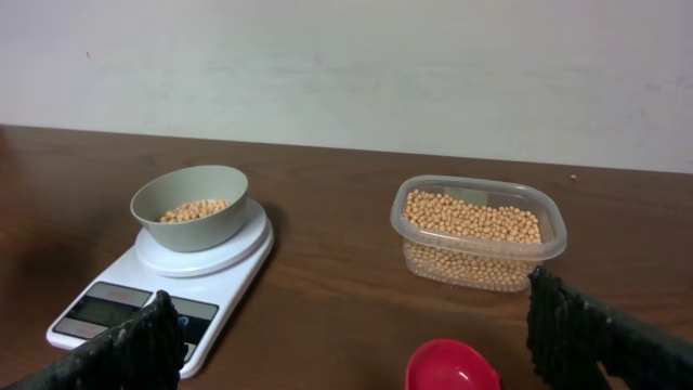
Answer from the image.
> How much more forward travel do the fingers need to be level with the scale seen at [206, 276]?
21.0 centimeters from the fingertips.
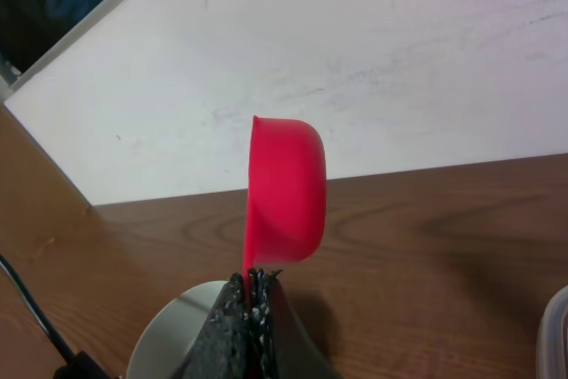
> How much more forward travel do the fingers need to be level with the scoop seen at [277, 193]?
1.6 centimeters from the fingertips.
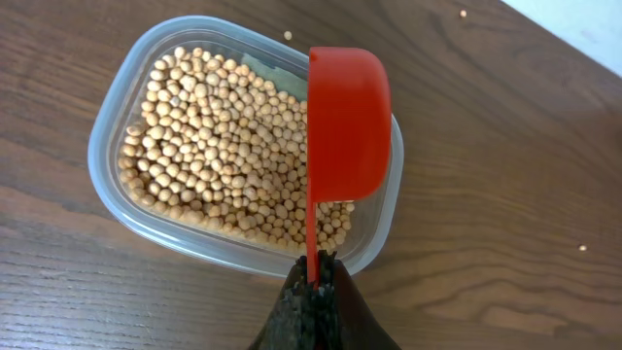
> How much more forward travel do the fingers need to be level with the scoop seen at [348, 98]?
3.0 centimeters from the fingertips.
